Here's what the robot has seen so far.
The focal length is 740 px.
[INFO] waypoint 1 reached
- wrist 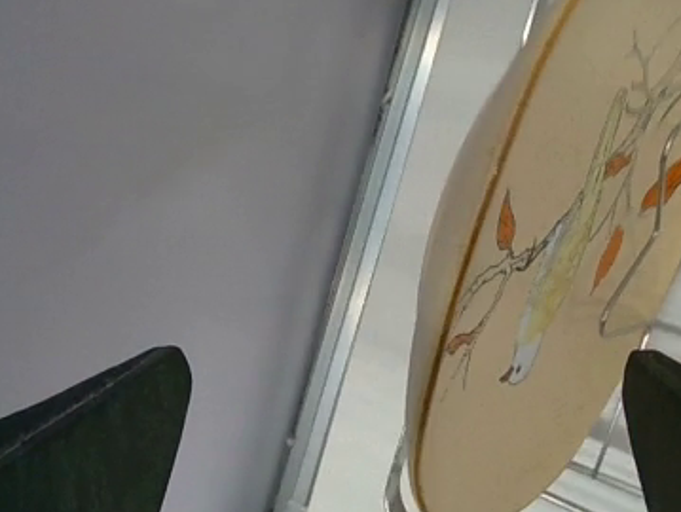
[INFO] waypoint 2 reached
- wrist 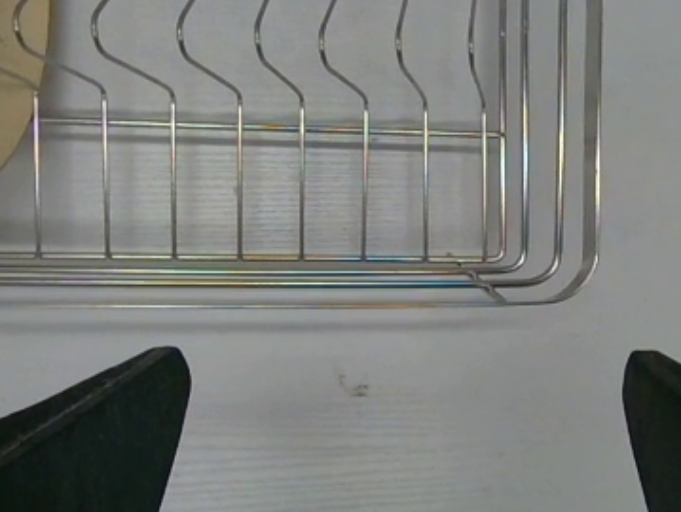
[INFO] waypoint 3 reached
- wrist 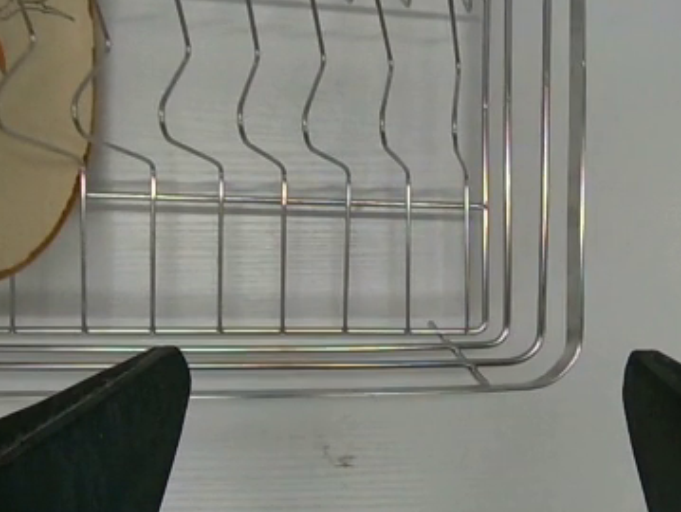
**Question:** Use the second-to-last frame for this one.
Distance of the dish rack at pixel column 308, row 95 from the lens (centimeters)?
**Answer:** 38.6

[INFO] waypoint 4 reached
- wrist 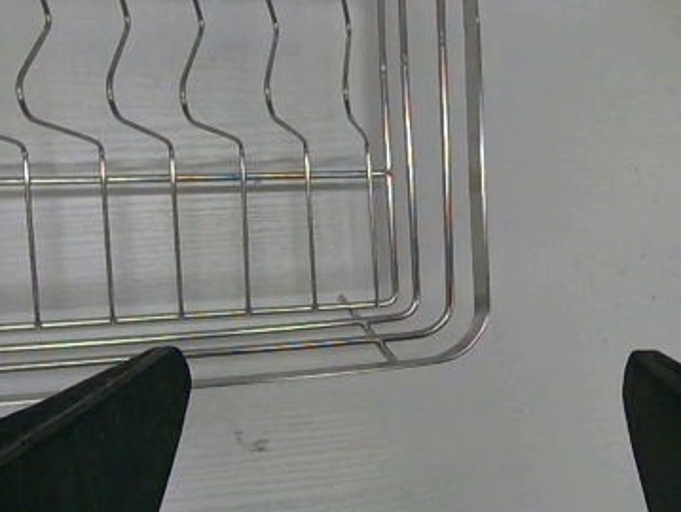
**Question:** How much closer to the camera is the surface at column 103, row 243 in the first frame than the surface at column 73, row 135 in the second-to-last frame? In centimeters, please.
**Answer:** 10.1

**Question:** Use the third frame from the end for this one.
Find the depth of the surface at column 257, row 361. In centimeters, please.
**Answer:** 38.2

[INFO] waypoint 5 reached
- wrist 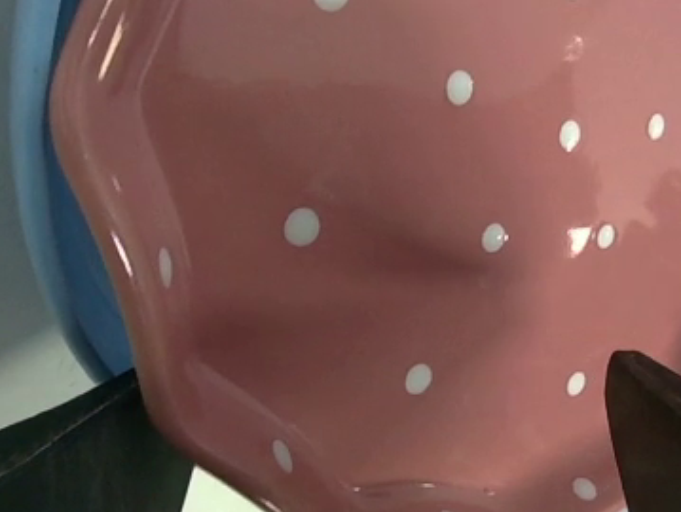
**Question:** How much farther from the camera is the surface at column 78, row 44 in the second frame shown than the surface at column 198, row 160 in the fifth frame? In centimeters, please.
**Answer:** 26.0

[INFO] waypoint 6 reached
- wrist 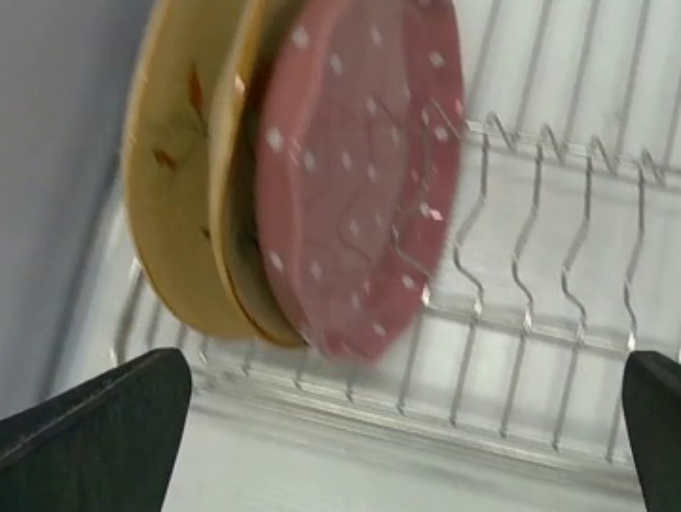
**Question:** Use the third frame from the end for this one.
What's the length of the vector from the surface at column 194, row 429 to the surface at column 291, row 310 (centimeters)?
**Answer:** 7.3

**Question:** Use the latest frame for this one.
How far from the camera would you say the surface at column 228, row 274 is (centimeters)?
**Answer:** 28.5

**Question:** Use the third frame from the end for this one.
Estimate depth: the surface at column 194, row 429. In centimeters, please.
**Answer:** 36.5

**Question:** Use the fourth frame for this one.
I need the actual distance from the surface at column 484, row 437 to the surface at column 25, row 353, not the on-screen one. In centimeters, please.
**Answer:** 22.8

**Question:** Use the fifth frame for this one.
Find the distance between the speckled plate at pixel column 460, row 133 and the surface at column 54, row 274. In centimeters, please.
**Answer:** 7.7

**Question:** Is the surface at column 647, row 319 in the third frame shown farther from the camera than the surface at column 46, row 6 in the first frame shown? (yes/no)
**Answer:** Yes

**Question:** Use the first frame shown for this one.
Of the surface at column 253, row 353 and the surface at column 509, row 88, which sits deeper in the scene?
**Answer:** surface at column 253, row 353

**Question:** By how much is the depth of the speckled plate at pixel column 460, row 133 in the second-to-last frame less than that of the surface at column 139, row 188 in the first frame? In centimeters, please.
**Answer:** 11.7

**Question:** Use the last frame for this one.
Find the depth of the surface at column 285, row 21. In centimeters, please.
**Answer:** 29.0

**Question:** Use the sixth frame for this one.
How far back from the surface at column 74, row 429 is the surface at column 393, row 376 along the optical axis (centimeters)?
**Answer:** 33.2

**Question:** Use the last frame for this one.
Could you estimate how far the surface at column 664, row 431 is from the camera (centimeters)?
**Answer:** 11.6

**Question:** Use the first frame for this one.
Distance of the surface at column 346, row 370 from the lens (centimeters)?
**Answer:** 40.4

